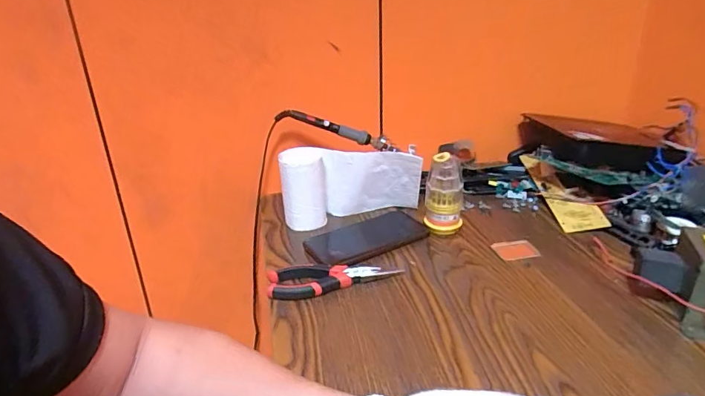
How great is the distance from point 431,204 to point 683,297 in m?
0.286

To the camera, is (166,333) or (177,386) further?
(166,333)

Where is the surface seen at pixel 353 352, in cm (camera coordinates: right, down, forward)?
(0.1, 14.8, 44.0)

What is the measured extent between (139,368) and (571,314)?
40.3 centimetres

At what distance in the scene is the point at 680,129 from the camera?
70.5 cm

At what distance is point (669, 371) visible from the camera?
1.321 ft

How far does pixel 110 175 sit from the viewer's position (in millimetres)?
752

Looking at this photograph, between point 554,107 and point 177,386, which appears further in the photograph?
point 554,107

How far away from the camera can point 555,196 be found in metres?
0.661

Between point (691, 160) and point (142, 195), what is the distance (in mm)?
835

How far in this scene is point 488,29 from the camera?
542 mm

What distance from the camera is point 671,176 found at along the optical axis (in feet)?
2.004

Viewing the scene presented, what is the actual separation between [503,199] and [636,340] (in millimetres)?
293

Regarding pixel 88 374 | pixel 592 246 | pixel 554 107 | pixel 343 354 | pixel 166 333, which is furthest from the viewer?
pixel 554 107

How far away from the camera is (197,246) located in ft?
2.671

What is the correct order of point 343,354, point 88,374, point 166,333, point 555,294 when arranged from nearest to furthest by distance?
point 88,374
point 166,333
point 343,354
point 555,294

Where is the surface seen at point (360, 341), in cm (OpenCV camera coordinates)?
(0.7, 14.2, 45.3)

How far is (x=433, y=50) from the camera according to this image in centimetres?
59.9

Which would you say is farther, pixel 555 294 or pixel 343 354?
pixel 555 294

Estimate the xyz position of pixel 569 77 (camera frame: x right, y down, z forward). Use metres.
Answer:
(0.328, -0.183, 0.688)

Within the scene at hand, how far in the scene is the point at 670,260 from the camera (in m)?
0.446

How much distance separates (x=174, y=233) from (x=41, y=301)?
1.717 feet

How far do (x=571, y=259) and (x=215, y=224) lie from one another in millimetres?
563
